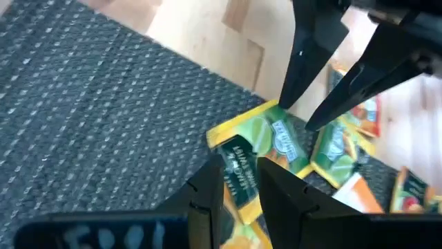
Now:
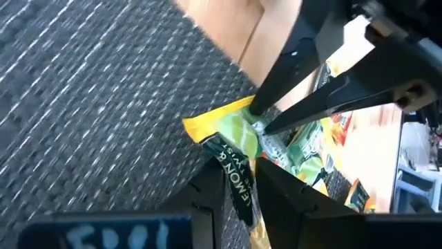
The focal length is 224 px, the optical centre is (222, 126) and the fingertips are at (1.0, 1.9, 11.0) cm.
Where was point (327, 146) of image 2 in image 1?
[353, 140]
